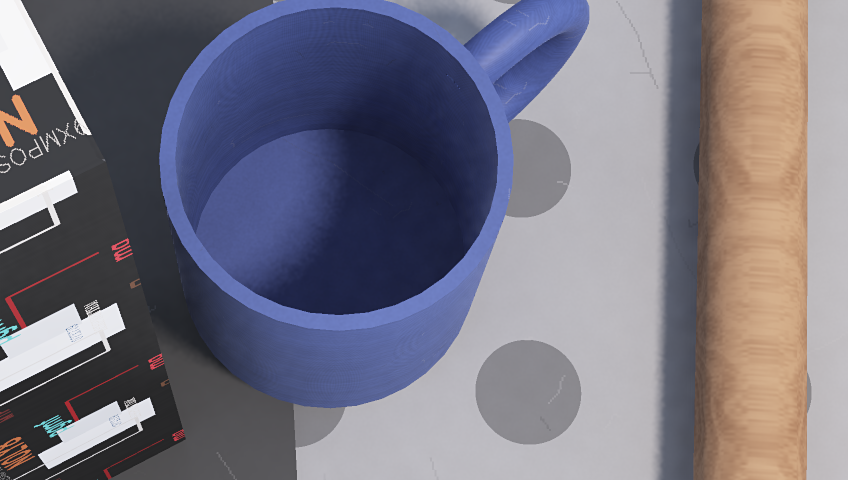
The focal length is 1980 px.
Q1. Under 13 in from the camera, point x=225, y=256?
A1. No

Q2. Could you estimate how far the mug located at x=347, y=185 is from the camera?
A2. 17.9 in

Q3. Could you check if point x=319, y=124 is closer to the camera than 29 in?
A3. Yes

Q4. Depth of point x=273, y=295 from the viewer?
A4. 17.6 in

